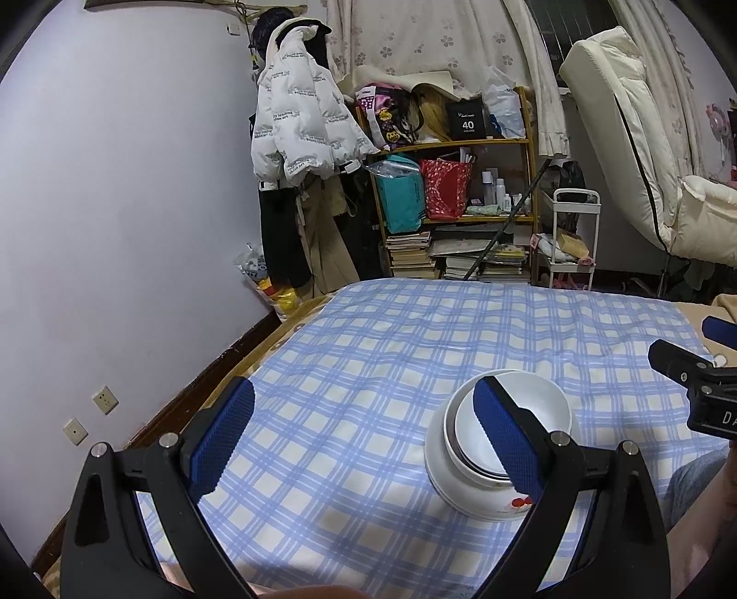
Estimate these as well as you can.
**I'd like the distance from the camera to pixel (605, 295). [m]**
From the lens, pixel (605, 295) is about 0.468 m away.

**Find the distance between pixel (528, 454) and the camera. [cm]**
Seen from the camera, pixel (528, 454) lies at a depth of 6.2 cm.

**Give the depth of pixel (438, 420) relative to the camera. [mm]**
From the lens, pixel (438, 420) is about 300 mm away.

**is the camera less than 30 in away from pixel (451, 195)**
No

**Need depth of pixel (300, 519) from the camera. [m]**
The z-distance from the camera to pixel (300, 519) is 0.236 m.

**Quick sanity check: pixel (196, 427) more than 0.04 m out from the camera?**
Yes

